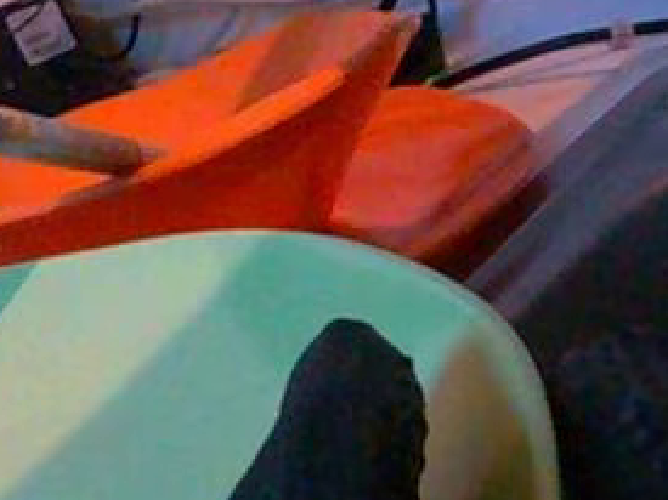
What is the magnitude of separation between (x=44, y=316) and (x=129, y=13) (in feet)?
1.58

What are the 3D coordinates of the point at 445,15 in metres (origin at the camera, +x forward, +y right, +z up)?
(0.507, 0.059, 0.123)

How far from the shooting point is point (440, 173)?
338 mm

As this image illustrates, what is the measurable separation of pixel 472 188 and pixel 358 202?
5.8 centimetres

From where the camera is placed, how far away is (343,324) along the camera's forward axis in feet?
0.33

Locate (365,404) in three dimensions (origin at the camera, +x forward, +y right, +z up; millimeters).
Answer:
(82, 3, -13)

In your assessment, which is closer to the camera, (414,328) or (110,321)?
(414,328)

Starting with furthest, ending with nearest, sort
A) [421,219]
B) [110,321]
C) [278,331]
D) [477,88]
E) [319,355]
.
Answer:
[477,88] > [421,219] > [110,321] > [278,331] > [319,355]

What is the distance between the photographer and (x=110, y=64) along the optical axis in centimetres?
68.1

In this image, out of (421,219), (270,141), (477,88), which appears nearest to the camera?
(270,141)

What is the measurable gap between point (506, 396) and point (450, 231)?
175 millimetres

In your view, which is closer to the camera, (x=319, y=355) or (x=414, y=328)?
(x=319, y=355)

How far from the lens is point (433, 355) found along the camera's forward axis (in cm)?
12.1

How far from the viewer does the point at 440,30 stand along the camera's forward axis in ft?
1.67

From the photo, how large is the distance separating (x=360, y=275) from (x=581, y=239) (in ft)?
0.50

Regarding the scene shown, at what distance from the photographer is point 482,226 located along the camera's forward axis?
280 mm

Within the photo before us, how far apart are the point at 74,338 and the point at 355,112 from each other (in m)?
0.13

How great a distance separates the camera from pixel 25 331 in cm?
21.0

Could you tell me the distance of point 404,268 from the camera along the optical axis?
0.14m

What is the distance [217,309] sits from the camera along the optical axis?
0.575 ft

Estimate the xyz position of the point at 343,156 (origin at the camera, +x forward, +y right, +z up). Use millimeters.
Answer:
(317, 4, 30)

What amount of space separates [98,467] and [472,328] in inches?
3.69
